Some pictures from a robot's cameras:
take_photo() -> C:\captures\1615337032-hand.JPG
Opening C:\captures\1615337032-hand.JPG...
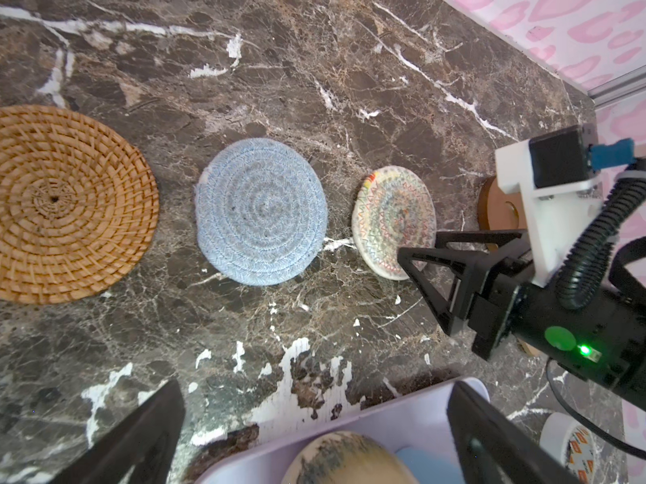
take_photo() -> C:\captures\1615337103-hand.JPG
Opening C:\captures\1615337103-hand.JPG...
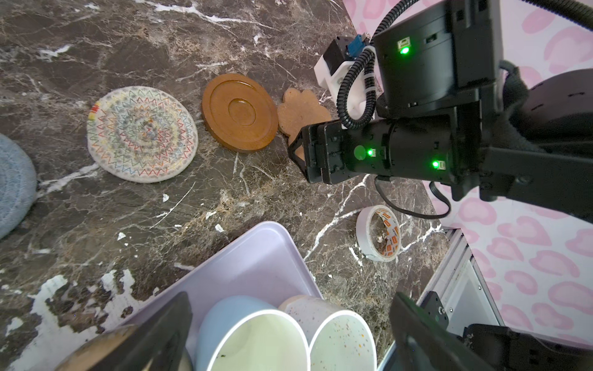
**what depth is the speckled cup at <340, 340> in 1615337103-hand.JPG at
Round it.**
It's about 10 inches away.

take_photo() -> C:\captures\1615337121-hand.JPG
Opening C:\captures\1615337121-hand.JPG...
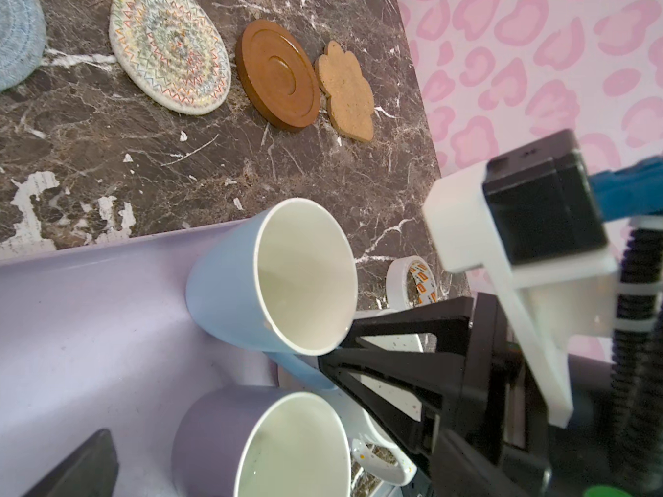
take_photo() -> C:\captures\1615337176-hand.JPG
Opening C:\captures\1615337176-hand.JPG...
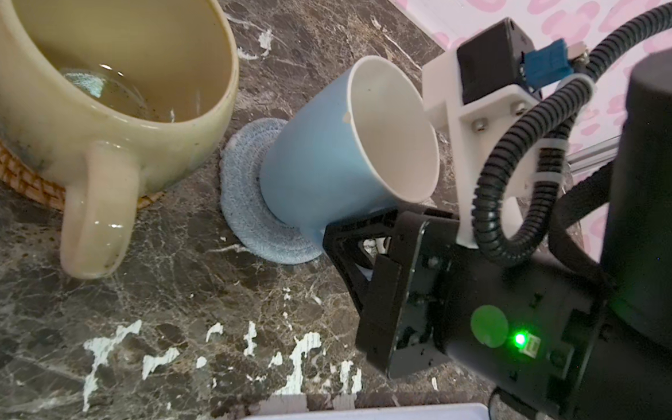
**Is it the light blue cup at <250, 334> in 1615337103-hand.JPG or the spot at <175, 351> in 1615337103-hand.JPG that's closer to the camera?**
Looks like the spot at <175, 351> in 1615337103-hand.JPG.

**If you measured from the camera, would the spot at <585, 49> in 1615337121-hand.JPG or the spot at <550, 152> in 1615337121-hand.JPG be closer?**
The spot at <550, 152> in 1615337121-hand.JPG.

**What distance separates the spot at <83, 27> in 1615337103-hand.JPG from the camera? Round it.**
Around 9 inches.

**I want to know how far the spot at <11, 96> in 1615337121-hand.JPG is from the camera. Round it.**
Somewhere near 7 inches.

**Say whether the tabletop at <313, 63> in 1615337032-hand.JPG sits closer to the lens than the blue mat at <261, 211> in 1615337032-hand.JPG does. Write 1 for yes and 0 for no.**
0

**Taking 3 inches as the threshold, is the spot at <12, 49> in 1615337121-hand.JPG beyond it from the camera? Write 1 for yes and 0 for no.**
1

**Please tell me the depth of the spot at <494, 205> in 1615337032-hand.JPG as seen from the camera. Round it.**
13 inches from the camera.

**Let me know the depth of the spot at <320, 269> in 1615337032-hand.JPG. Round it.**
Maybe 9 inches.

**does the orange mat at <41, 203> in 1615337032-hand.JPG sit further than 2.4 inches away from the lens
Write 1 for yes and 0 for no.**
1

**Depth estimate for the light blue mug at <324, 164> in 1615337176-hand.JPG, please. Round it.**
About 8 inches.

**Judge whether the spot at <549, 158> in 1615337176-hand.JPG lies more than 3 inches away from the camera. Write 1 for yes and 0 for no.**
1

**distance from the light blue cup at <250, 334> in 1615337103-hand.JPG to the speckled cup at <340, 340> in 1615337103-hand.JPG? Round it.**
About 4 inches, straight-line.

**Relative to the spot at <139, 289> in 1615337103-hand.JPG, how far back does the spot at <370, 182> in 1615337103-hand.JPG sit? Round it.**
Something like 8 inches.

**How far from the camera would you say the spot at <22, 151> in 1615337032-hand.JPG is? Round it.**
About 6 inches.

